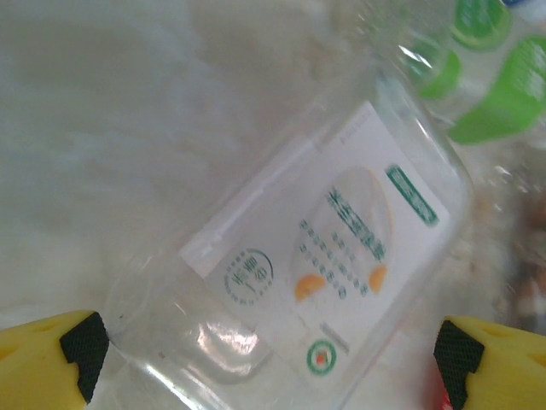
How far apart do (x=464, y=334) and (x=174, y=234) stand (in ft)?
0.36

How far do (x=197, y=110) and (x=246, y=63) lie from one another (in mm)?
34

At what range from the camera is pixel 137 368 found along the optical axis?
0.14 meters

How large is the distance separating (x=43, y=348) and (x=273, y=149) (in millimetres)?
121

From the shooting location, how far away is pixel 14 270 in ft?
0.39

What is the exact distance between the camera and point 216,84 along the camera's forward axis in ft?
0.50

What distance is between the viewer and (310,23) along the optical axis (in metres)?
0.17

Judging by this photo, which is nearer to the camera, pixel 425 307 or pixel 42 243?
pixel 42 243

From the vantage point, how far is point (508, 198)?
9.44 inches

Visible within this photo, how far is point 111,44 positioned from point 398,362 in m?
0.22

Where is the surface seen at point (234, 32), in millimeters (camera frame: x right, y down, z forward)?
(-15, -82, 156)

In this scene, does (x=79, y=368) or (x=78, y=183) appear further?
(x=78, y=183)

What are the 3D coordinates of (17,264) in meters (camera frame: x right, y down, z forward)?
(-0.090, 0.020, 0.120)

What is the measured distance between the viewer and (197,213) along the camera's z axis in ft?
0.48

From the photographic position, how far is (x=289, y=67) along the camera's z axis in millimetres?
168

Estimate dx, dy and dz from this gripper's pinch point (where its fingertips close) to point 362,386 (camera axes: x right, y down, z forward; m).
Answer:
(0.051, 0.064, 0.089)

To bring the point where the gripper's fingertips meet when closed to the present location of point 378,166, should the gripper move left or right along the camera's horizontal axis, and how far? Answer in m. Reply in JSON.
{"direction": "right", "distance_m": 0.040}

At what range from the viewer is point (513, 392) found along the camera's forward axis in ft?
0.22

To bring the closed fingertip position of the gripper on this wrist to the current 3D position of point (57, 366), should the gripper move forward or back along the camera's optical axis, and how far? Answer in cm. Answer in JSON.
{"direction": "back", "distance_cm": 2.0}

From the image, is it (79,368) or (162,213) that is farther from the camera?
(162,213)

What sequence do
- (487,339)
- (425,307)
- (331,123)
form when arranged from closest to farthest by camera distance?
(487,339) → (331,123) → (425,307)

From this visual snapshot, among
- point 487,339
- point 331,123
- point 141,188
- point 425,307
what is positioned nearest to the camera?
point 487,339

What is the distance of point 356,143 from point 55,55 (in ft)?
0.39

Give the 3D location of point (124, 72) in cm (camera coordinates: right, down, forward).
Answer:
(-5.8, -5.5, 13.6)

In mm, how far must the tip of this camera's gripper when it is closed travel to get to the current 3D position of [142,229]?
73

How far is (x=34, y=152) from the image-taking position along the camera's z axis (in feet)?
0.40

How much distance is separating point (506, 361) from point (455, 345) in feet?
0.06
